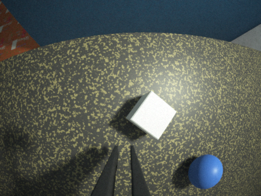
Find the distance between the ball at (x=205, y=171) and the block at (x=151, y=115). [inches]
5
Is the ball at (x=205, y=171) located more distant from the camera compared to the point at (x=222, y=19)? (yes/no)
no
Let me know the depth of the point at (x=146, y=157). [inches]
8
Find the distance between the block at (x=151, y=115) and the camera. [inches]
6
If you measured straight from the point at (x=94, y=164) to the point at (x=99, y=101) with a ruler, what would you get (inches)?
4
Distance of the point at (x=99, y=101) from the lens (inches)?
8
